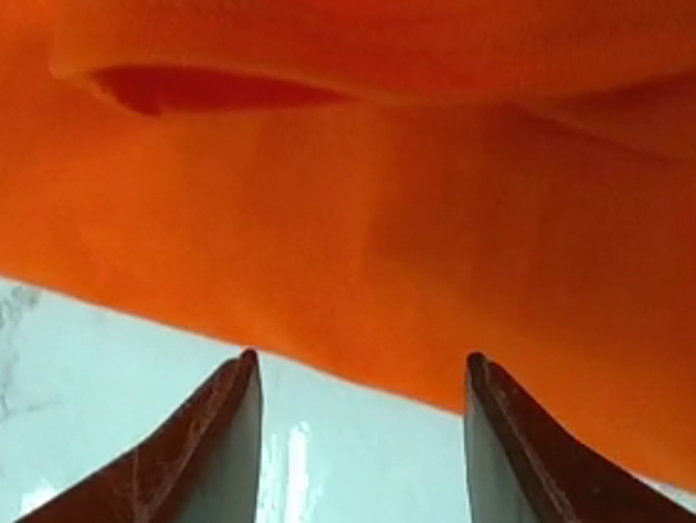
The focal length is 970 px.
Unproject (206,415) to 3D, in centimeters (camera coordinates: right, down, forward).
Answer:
(-1.7, 1.9, 11.8)

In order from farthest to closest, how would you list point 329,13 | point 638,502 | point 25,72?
point 25,72, point 329,13, point 638,502

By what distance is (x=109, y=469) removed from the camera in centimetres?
10.1

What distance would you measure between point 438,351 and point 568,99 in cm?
5.4

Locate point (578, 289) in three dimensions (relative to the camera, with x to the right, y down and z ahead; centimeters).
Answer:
(3.9, 0.5, 16.1)

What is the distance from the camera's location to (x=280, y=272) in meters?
0.18

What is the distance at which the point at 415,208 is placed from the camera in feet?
0.55

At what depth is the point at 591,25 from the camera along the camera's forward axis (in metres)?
0.14

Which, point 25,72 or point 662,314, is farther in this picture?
point 25,72

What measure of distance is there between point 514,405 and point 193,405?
4.1 centimetres

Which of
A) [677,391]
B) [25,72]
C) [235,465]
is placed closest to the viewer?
[235,465]

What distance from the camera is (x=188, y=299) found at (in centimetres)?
19.2

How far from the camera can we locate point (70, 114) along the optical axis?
0.18 m

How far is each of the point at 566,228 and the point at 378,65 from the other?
4.3 cm

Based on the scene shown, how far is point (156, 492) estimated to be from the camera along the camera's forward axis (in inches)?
3.72

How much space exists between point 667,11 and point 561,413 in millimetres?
72

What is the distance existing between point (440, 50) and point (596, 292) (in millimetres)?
49

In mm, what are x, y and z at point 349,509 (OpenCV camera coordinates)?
(0, 56, 218)

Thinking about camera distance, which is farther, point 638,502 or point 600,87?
point 600,87

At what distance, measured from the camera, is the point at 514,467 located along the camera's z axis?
0.10m

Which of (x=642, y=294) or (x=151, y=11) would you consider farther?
(x=642, y=294)

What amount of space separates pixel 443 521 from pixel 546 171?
0.09 m

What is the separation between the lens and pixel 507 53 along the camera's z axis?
141mm
